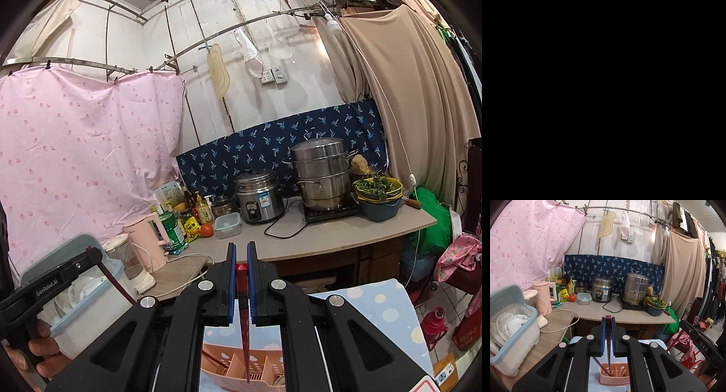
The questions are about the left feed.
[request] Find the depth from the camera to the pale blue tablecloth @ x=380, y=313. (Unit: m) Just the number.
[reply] 0.314
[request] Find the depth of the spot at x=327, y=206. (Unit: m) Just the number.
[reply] 0.810
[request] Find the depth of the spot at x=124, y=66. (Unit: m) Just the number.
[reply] 0.883
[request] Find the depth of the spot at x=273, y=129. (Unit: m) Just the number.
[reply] 1.079
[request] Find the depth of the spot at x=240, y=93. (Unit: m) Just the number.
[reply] 1.149
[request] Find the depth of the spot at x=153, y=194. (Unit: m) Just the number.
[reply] 1.132
